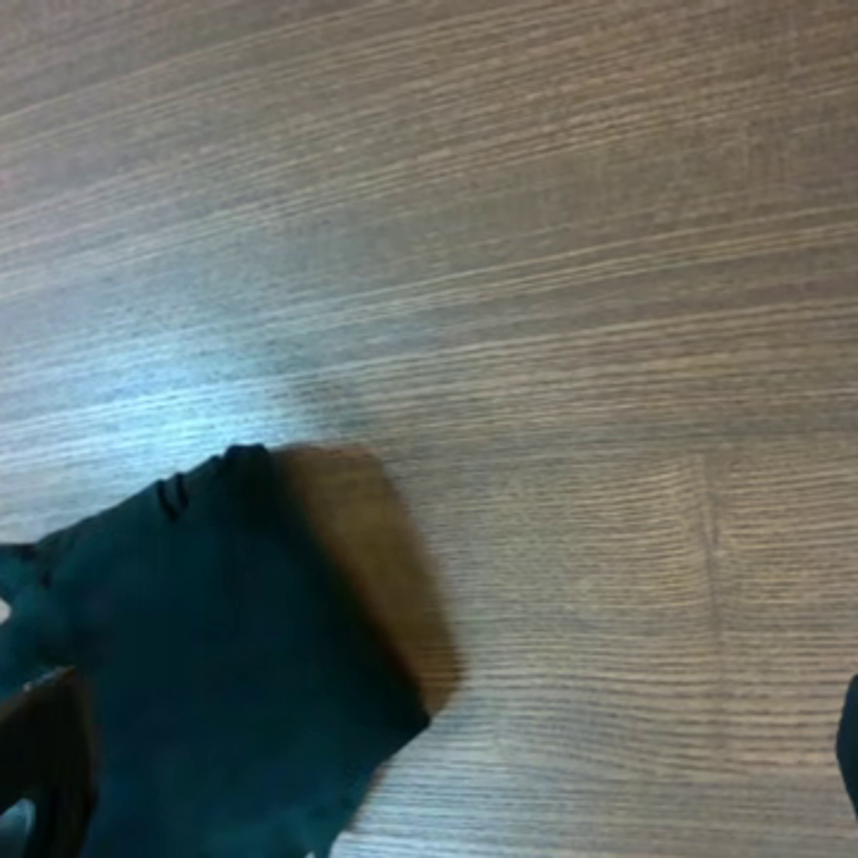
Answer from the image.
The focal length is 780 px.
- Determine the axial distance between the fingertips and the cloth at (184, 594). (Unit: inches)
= 6.1
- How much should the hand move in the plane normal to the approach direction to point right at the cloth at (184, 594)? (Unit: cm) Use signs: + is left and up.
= (+10.9, -9.8)
